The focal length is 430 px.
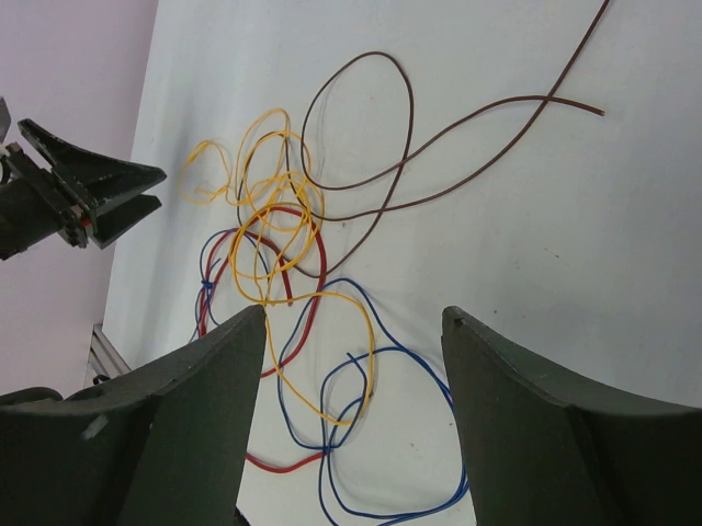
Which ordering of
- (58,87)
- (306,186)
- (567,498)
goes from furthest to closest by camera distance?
1. (58,87)
2. (306,186)
3. (567,498)

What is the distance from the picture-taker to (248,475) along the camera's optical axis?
34.8 cm

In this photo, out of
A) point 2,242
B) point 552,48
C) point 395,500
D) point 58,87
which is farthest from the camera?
point 58,87

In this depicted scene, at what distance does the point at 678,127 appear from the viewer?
15.9cm

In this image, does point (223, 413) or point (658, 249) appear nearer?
point (223, 413)

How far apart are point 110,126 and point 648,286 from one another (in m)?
0.81

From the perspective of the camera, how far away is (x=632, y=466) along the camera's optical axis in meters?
0.05

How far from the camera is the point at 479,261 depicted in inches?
8.43

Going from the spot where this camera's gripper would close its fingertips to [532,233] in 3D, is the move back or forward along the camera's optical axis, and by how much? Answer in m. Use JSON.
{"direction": "forward", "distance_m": 0.046}

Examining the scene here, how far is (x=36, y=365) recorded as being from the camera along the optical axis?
0.72 metres

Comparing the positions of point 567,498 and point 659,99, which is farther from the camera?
point 659,99

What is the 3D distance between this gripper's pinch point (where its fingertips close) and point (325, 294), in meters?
0.15

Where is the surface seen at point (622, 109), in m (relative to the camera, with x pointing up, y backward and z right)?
(0.064, -0.173, 0.109)

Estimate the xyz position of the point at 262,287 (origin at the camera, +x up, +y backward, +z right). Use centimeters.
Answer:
(-1.9, -36.1, -7.8)

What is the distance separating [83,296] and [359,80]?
68.2cm

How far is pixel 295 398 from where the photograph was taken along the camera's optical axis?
31.2 cm

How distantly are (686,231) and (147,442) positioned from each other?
0.590 feet

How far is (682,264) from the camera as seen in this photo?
0.15m

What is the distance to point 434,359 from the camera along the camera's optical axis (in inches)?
8.95

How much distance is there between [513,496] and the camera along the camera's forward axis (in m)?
0.08

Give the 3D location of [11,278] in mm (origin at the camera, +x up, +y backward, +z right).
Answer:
(-21, -675, -549)

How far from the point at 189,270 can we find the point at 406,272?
0.32 m

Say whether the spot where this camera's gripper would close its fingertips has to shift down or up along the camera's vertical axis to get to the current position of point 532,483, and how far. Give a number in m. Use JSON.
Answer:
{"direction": "down", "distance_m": 0.021}

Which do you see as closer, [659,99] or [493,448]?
[493,448]

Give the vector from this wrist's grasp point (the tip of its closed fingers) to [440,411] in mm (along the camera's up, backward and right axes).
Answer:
(-59, -72, 45)

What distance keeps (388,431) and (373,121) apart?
0.638 feet

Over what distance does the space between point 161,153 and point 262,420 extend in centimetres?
42.8
